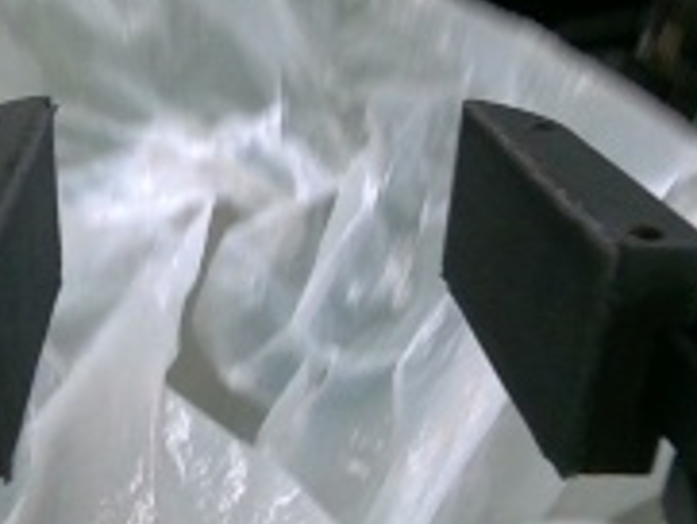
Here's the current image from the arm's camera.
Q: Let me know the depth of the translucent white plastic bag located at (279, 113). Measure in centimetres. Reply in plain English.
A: Measured from the camera, the translucent white plastic bag located at (279, 113) is 21.0 centimetres away.
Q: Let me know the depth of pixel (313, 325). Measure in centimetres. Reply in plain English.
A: Measured from the camera, pixel (313, 325) is 18.7 centimetres away.
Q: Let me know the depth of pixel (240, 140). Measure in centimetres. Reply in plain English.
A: Measured from the camera, pixel (240, 140) is 20.5 centimetres away.
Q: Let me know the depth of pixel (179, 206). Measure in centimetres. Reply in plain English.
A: Measured from the camera, pixel (179, 206) is 19.3 centimetres away.
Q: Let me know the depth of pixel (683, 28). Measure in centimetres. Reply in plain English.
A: Measured from the camera, pixel (683, 28) is 35.7 centimetres away.
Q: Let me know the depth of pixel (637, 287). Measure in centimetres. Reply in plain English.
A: Measured from the camera, pixel (637, 287) is 8.4 centimetres away.
